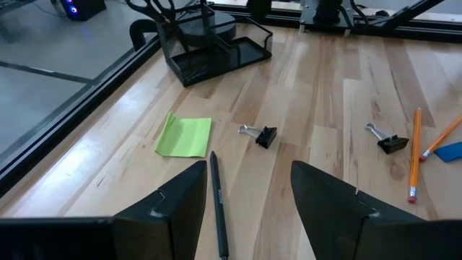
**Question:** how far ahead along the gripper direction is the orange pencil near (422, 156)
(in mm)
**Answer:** Roughly 186 millimeters.

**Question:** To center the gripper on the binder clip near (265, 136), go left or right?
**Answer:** Right.

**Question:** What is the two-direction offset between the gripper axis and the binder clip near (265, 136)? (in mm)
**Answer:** Right by 37 millimeters; down by 67 millimeters.

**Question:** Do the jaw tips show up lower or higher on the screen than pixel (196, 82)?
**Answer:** Lower.

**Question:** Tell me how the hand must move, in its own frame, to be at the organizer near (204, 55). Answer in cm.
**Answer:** Left by 6.9 centimeters; up by 3.9 centimeters; forward by 40.9 centimeters.

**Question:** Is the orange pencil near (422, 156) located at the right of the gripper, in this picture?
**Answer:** Yes.

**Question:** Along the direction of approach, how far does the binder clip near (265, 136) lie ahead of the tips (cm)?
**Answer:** Roughly 22.0 centimeters.

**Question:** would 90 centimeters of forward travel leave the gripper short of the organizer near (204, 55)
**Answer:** No.

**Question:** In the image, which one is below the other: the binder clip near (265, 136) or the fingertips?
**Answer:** The fingertips.

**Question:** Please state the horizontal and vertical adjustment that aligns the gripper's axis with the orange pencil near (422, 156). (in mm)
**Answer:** Right by 245 millimeters; down by 82 millimeters.

